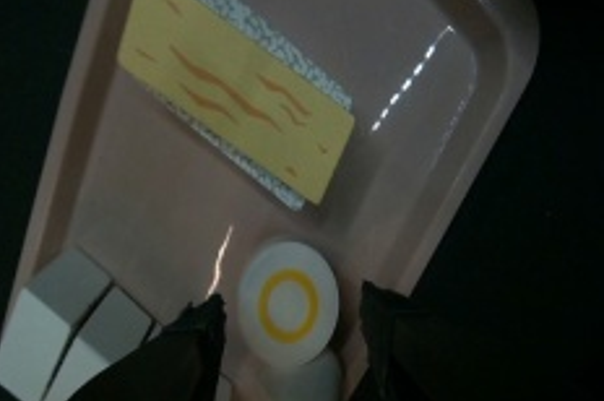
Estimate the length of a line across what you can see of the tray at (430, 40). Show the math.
True size ≈ 15.0 cm
Edges: (72, 72), (423, 266)
Size in pixels = √((423 − 72)² + (266 − 72)²) = 401 px
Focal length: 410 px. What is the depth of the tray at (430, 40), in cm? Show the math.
Depth = focal length × true size ÷ size in pixels = 410 × 15.0 ÷ 401 = 15.3 cm
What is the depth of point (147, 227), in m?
0.184
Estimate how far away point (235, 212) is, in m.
0.180
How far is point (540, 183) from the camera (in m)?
0.171
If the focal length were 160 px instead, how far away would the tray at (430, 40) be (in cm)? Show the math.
Depth = focal length × true size ÷ size in pixels = 160 × 15.0 ÷ 401 = 6.0 cm
